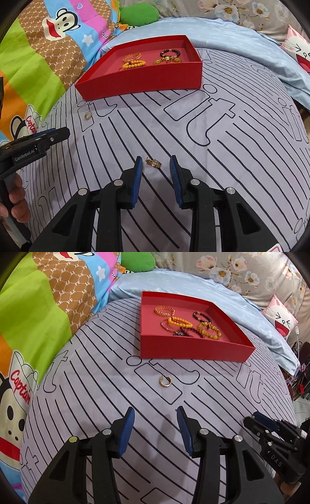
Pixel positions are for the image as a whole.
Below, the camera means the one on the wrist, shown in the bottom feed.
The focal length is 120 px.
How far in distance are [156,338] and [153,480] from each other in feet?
0.599

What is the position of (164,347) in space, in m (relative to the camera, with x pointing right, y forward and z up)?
(0.015, 0.175, 0.046)

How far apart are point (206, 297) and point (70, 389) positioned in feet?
1.806

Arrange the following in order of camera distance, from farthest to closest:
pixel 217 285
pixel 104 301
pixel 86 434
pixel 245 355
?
pixel 217 285
pixel 104 301
pixel 245 355
pixel 86 434

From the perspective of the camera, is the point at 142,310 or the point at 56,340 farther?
the point at 142,310

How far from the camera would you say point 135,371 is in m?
0.179

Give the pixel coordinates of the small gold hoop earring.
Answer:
(165, 381)

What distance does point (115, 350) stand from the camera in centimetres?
19.8

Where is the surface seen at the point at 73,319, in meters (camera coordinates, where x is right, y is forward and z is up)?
(-0.193, 0.209, 0.137)

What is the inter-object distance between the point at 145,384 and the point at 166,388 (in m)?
0.031

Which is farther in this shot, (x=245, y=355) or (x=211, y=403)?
(x=245, y=355)

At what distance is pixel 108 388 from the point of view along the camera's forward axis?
15.9 centimetres

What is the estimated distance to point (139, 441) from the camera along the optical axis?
4.97 inches

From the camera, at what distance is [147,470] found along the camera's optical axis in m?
0.107

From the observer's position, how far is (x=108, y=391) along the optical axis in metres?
0.156

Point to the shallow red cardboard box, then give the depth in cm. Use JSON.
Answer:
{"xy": [194, 349], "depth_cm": 18.1}

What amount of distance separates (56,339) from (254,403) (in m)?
0.414

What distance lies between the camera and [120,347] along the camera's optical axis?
20.4cm

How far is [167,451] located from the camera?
12.2 cm
